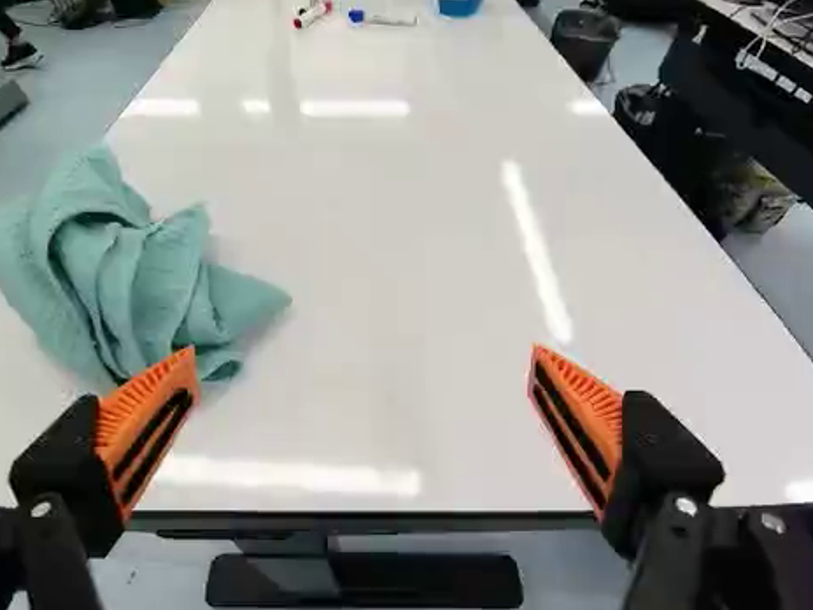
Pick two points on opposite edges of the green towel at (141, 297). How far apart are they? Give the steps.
True span ~ 15.3 cm
Edge pixels: (43, 192), (220, 381)
Span in the image = sqrt((220 - 43)**2 + (381 - 192)**2) = 259 px
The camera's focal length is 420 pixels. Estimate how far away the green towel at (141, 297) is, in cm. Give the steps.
Depth = focal length * true span / span in the image = 420 * 15.3 / 259 = 24.8 cm
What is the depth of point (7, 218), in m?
0.260
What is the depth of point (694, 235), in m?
0.362
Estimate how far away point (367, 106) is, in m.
0.515
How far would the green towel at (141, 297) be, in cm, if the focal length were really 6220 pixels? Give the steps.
Depth = focal length * true span / span in the image = 6220 * 15.3 / 259 = 367.4 cm
